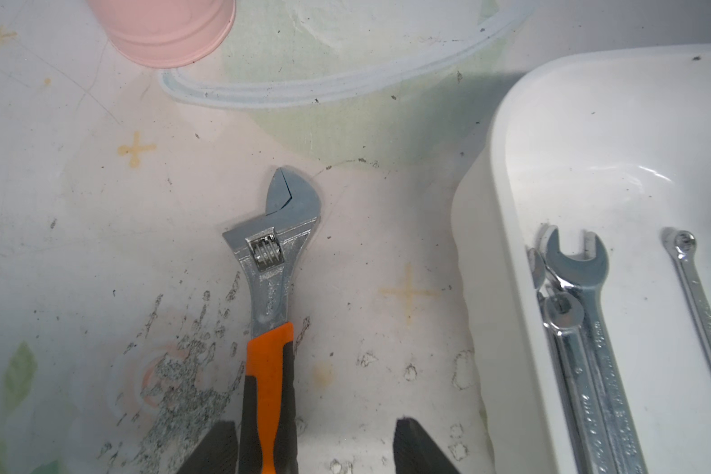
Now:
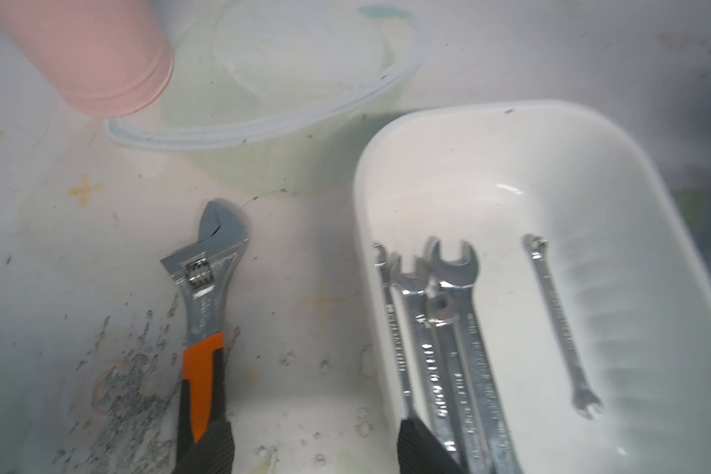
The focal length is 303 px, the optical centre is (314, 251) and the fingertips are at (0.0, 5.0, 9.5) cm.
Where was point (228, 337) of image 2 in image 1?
[297, 329]
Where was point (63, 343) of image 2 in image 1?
[110, 322]
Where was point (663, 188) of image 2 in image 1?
out of view
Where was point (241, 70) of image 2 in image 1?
[313, 18]
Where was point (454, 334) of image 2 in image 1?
[574, 345]
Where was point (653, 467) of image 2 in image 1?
out of view
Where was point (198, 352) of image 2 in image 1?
[265, 345]
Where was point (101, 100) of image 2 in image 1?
[156, 46]
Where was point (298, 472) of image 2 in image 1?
out of view
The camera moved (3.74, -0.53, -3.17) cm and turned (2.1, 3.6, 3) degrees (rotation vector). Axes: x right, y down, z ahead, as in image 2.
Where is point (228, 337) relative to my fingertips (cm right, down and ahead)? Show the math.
Same point in image 1: (297, 329)
Lens distortion: small
Corrected for the turn = (297, 329) rotated by (-2.1, -3.6, -3) degrees = (282, 343)
Shift in x = 282 - 228 = 54 px
Pixels from centre = 282 - 314 = -32 px
Depth = (focal length · move right - pixels from centre · move ahead) / shift = (303 · 3.74 - (-32) · (-3.17)) / 54 = (1133.22 - 101.44) / 54 = 1031.78 / 54 = 19.1 cm
Right of the camera ≈ -5.4 cm
Down from the camera ≈ 5.0 cm
Offset = (right, down, depth) - fingertips = (-5.4, 5.0, 19.1) - (0.0, 5.0, 9.5) = (-5.4, 0.0, 9.6) cm
Between the fingers? no
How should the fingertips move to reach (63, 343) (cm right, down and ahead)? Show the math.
Same point in image 1: (110, 322)
Lens distortion: small
Corrected for the turn = (110, 322) rotated by (-2.1, -3.6, -3) degrees = (83, 349)
Shift in x = 83 - 63 = 20 px
Pixels from centre = 83 - 314 = -231 px
Depth = (focal length · move right - pixels from centre · move ahead) / shift = (303 · 3.74 - (-231) · (-3.17)) / 20 = (1133.22 - 732.27) / 20 = 400.95 / 20 = 20.0 cm
Right of the camera ≈ -16.6 cm
Down from the camera ≈ 5.6 cm
Offset = (right, down, depth) - fingertips = (-16.6, 5.6, 20.0) - (0.0, 5.0, 9.5) = (-16.6, 0.6, 10.5) cm
Between the fingers? no
